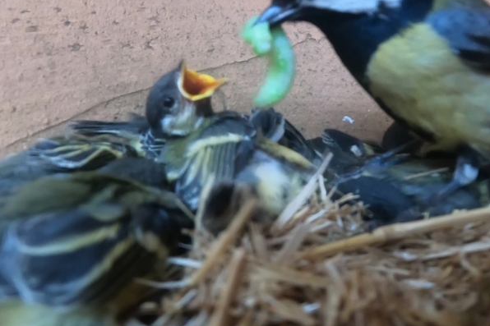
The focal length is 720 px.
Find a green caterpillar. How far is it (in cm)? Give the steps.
Pixel: (275, 58)
Opposite edges: (257, 16), (279, 100)
Span in the image = √((279 − 257)² + (100 − 16)²) = 87 px
Physical span ≈ 2.3 cm
Distance from the camera = focal length × physical span / span in the image = 720 × 2.3 / 87 = 19.0 cm
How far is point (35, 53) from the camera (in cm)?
22.3
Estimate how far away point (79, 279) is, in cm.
13.1
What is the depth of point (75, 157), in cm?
18.4
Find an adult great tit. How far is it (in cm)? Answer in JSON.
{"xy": [436, 51], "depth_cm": 18.1}
